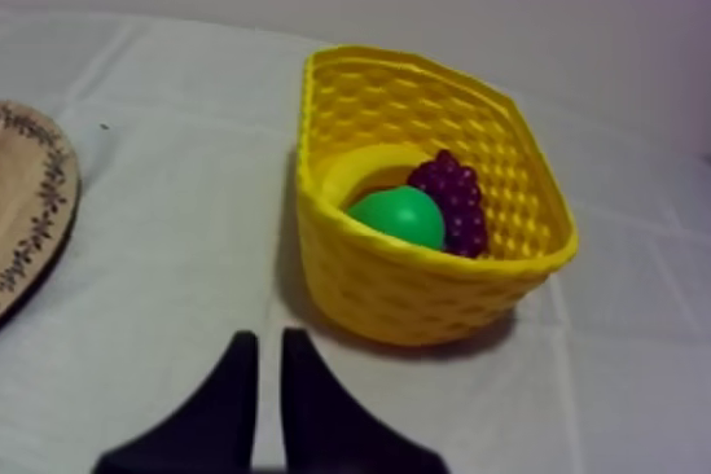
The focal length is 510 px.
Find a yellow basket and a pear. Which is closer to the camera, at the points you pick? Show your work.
Yellow basket: at (412, 295), depth ≈ 25.8 cm
Pear: at (398, 215), depth ≈ 32.3 cm
Compare the depths: 25.8 < 32.3
Closer: yellow basket
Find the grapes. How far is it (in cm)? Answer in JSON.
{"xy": [457, 194], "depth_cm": 36.0}
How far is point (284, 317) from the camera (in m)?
0.321
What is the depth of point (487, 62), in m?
0.595
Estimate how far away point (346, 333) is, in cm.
32.0
